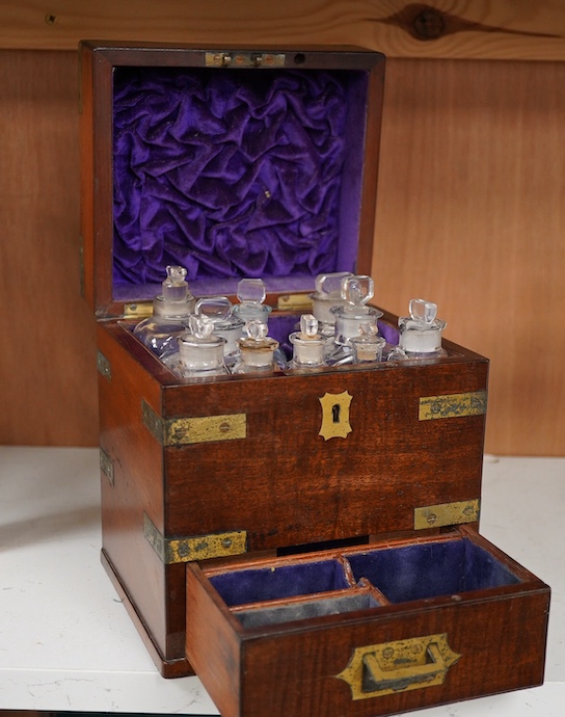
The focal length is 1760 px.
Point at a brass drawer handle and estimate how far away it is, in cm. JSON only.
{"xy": [399, 666], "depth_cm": 96.7}
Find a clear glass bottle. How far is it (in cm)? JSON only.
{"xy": [167, 315], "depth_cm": 115.4}
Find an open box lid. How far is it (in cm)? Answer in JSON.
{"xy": [225, 166], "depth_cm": 124.6}
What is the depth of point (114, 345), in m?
1.108
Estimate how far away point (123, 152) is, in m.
1.213
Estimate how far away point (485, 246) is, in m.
1.389
